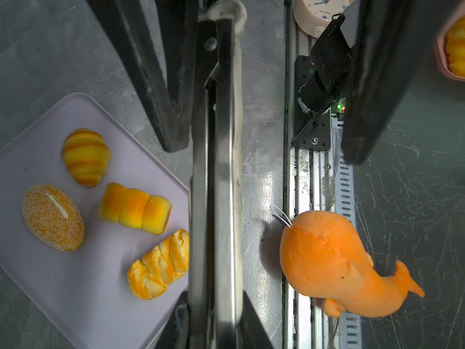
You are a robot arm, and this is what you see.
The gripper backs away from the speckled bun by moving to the right.
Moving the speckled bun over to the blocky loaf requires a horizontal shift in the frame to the right.
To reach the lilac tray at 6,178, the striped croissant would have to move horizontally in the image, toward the left.
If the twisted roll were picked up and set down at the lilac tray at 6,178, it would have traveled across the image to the left.
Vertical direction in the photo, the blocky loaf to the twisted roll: down.
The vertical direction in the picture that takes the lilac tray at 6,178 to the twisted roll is down.
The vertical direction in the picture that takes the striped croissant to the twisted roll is down.
